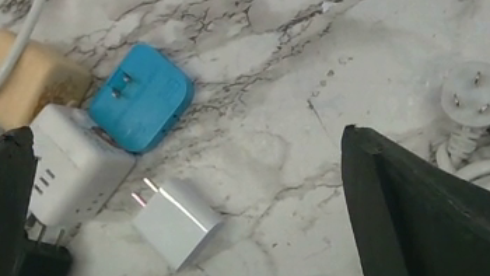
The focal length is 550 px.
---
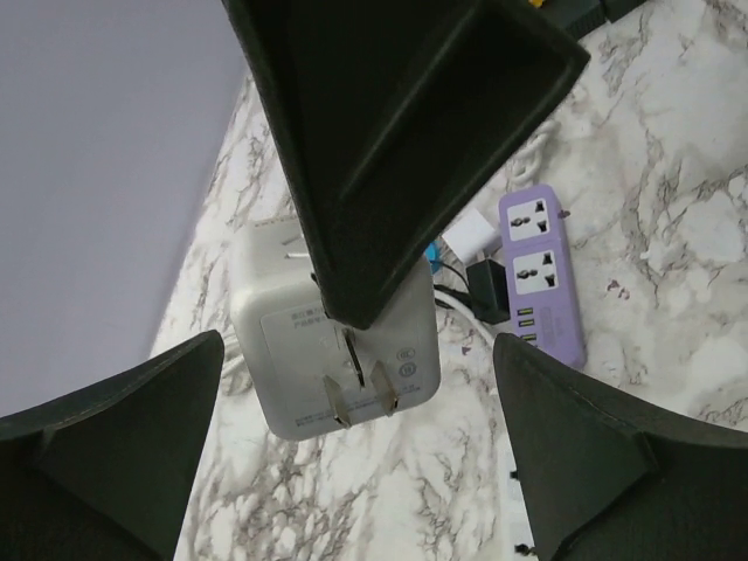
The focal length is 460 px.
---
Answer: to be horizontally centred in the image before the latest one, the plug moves right.
